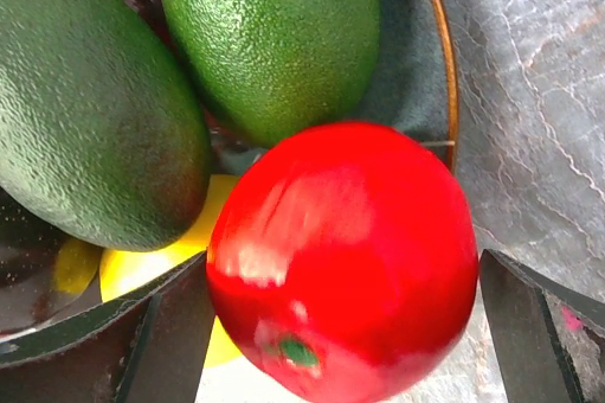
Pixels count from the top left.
Q1. How wide is the red apple seen at (347, 261) where the fingers would close on it (centimetres)?
A1. 7.0

